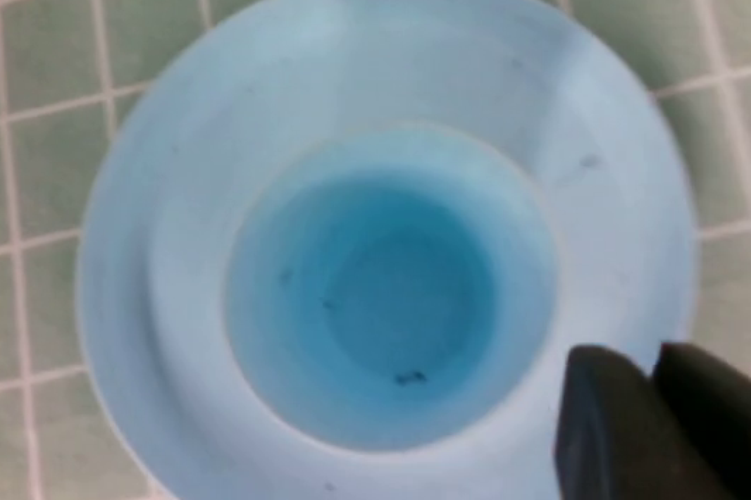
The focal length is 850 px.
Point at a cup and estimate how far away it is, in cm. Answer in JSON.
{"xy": [385, 289], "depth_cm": 29.0}
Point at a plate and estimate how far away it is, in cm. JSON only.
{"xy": [175, 176], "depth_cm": 30.4}
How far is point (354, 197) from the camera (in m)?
0.298
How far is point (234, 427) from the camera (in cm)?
28.3
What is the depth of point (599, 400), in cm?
9.6
